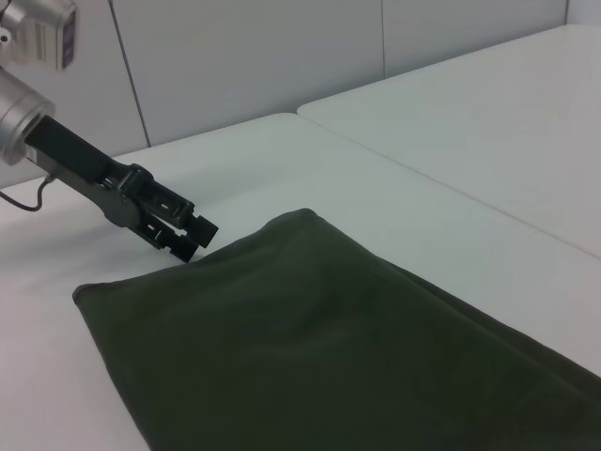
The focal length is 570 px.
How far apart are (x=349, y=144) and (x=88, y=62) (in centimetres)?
32.4

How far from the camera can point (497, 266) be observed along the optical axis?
0.43m

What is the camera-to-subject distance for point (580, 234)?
456 mm

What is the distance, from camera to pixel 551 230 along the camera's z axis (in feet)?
1.53

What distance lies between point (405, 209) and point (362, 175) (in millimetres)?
92

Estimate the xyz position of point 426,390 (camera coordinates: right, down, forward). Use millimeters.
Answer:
(70, 95, 332)

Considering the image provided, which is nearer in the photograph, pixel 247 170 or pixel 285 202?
pixel 285 202

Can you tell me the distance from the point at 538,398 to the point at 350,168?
0.35 m

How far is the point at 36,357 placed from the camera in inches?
15.84

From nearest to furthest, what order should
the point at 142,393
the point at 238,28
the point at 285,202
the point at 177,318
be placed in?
the point at 142,393
the point at 177,318
the point at 285,202
the point at 238,28

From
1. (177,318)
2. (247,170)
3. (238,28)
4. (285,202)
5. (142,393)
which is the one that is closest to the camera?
(142,393)

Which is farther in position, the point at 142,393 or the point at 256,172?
the point at 256,172

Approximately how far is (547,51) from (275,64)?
43.9 centimetres

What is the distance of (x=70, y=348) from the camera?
40.6 centimetres

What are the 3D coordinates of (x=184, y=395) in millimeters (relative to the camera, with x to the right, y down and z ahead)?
(-74, 103, 350)

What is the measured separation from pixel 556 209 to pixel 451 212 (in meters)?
0.09

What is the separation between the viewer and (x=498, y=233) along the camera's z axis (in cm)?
47.0

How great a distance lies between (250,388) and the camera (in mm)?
348

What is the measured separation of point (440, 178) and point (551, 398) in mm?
292

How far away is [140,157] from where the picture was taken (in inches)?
28.35

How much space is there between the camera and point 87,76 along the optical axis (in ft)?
2.25

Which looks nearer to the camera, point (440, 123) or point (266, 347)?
point (266, 347)

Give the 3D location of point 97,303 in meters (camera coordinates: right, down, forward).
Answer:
(-0.162, 0.060, 0.445)
